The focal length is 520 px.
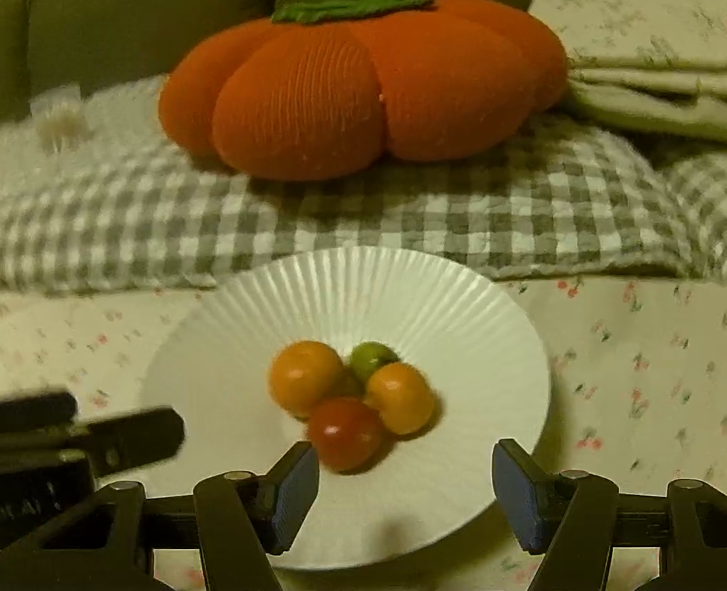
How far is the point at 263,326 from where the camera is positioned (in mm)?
313

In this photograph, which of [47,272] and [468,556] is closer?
[468,556]

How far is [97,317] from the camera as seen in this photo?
0.387 meters

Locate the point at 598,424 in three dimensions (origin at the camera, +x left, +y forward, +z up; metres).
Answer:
(-0.125, 0.253, -0.068)

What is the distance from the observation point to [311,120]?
0.332m

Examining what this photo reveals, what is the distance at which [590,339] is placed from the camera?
0.297 metres

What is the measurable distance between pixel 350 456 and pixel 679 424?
0.590 feet

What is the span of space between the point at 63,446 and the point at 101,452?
0.051 feet

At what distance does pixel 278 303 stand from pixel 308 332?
0.028m

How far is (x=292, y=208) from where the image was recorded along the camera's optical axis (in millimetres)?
384

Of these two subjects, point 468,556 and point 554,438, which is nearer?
point 468,556

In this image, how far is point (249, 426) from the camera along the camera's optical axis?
27.2 cm

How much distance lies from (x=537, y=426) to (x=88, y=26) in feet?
3.427

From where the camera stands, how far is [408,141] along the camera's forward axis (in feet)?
1.139

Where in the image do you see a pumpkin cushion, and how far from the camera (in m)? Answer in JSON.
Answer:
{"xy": [363, 86], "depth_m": 0.331}

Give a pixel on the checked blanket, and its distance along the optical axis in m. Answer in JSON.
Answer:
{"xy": [337, 221], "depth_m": 0.373}

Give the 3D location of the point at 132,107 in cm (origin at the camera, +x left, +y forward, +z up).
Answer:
(34.4, 68.3, 27.9)

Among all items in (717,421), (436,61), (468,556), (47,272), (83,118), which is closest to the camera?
(468,556)

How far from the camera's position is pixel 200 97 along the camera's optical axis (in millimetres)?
370
